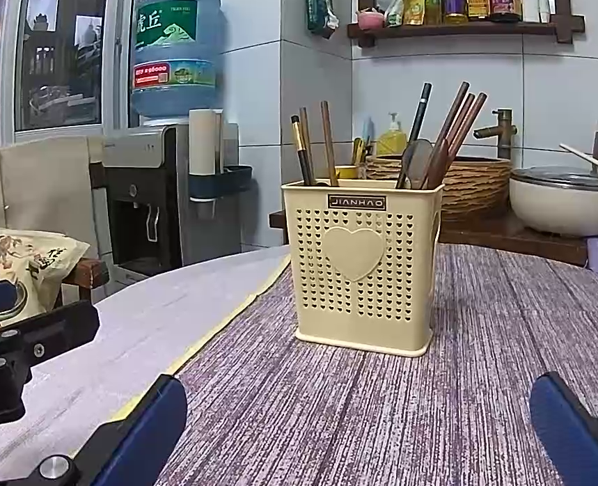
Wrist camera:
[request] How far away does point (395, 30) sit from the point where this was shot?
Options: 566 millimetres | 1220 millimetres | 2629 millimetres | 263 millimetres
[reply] 1220 millimetres
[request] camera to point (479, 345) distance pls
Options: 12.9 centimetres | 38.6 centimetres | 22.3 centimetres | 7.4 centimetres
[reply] 38.6 centimetres
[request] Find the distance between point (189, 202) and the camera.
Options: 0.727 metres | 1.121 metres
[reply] 1.121 metres
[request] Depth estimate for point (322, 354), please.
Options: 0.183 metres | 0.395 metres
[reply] 0.395 metres
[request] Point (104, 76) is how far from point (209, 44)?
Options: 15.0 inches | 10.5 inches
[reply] 15.0 inches
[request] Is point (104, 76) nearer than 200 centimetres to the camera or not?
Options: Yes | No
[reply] Yes
